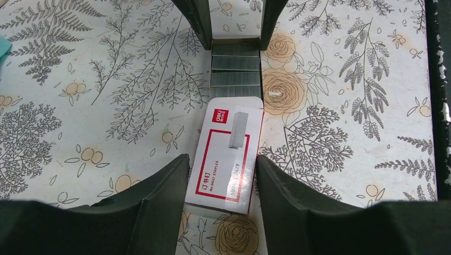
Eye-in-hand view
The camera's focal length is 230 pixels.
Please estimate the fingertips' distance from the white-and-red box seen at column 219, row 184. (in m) ~0.019 m
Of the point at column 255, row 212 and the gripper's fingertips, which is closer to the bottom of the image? the point at column 255, row 212
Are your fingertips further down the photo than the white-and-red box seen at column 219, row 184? no
